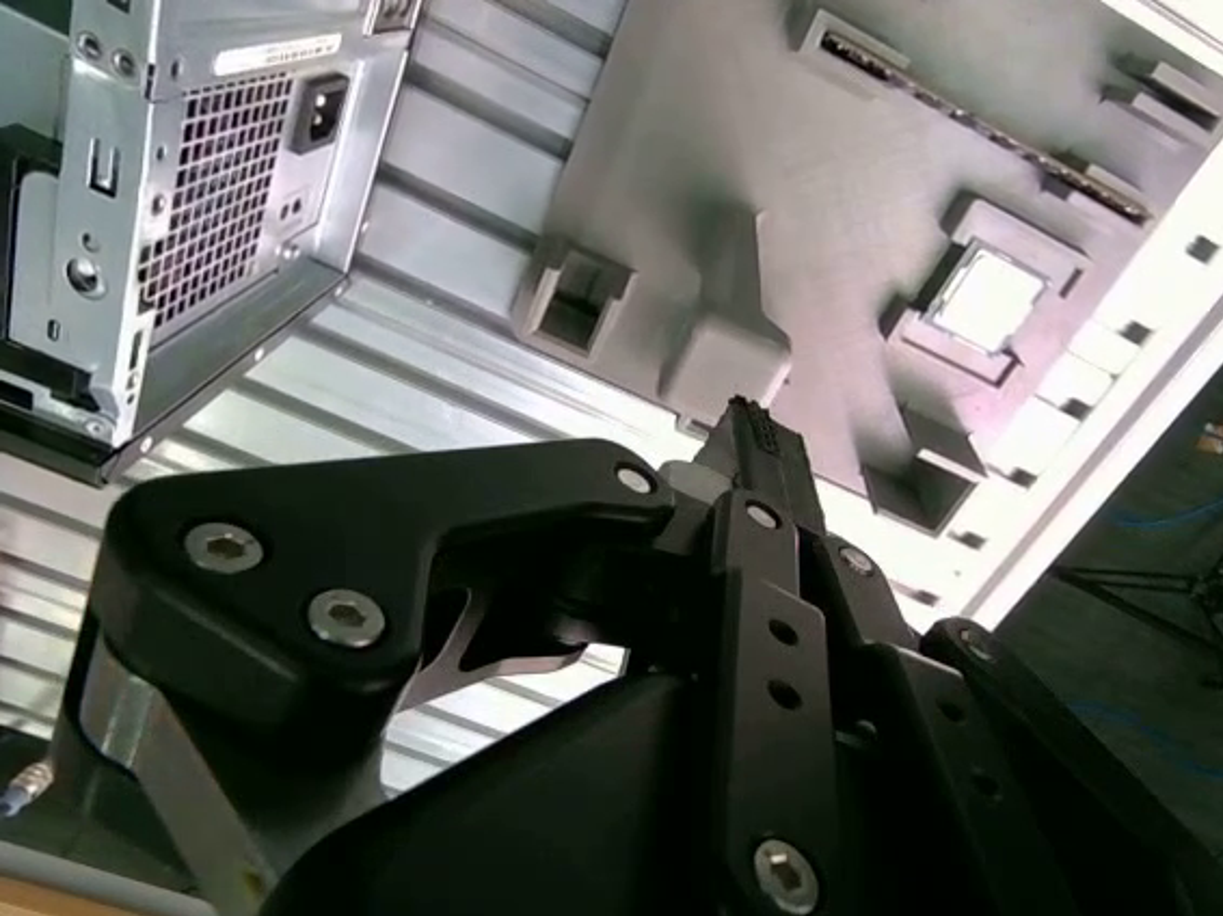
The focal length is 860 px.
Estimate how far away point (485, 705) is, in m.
0.496
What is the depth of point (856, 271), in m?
0.349
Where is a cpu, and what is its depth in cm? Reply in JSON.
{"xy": [992, 294], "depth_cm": 33.9}
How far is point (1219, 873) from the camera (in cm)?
9.4
